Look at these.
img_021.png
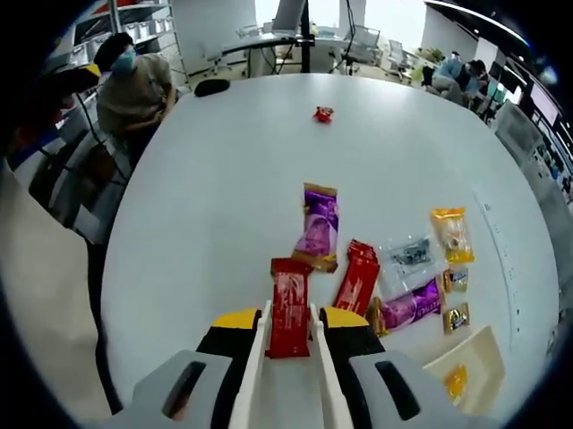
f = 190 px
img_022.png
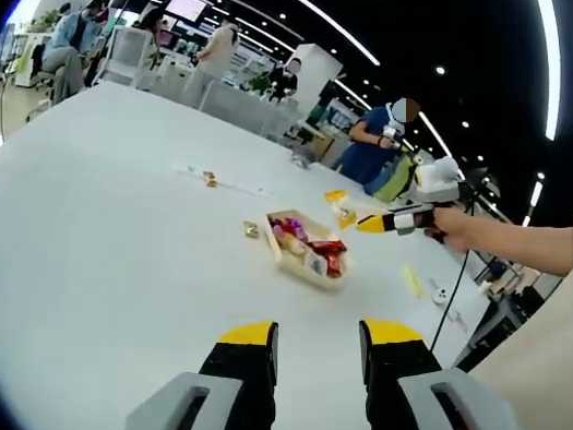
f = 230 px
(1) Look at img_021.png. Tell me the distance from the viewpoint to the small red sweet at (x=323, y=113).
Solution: 26.5 centimetres
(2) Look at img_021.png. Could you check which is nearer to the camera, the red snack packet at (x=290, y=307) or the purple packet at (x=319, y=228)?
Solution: the red snack packet
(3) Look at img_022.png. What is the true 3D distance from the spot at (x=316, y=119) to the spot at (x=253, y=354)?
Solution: 426.6 centimetres
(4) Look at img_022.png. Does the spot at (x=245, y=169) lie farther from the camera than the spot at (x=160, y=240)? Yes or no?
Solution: yes
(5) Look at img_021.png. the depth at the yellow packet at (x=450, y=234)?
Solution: 15.2 centimetres
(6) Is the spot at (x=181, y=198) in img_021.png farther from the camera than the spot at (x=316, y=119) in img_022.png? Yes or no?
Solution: no
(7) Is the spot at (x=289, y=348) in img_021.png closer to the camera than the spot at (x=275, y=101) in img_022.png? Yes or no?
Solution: yes
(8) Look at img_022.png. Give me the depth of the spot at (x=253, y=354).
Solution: 7.8 centimetres
